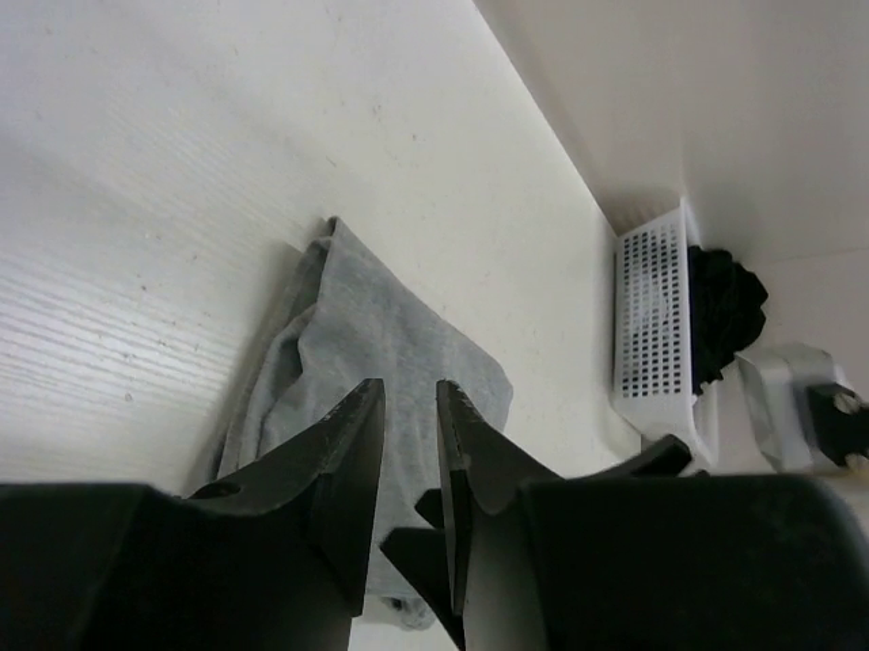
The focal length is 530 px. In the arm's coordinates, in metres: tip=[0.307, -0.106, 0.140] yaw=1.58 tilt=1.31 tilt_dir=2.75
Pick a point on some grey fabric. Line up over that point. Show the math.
Grey fabric: pixel (357, 326)
Going straight down, the gripper lands at: (164, 411)
Error right in the image ≈ 0.108 m
Error up in the image ≈ 0.055 m
Image right, in the arm's axes = (cos(yaw), sin(yaw)) = (cos(1.58), sin(1.58)) = (-0.009, 1.000)
Image up, in the arm's axes = (-sin(yaw), cos(yaw)) = (-1.000, -0.009)
Move = error right × image right + error up × image up = 0.108 × (-0.009, 1.000) + 0.055 × (-1.000, -0.009) = (-0.056, 0.108) m
Target = tip + move = (0.307, -0.106) + (-0.056, 0.108) = (0.251, 0.002) m
Length of the move = √((-0.056)² + 0.108²) = 0.122 m
Lined up already (within 0.02 m)? 0.122 ≥ 0.02, so no
